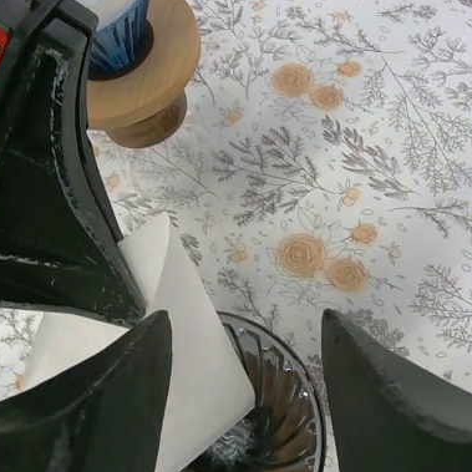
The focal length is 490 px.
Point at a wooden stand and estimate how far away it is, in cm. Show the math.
Location: (137, 107)
Edge pixels: (111, 138), (194, 13)
Span in the image = sqrt((194 - 111)^2 + (138 - 13)^2) = 150 px
Actual span: about 10.0 cm
Distance = focal length * actual span / span in the image = 490 * 10.0 / 150 = 32.7 cm
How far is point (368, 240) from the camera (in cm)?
40.2
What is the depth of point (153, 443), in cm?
12.5
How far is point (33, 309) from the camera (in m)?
0.186
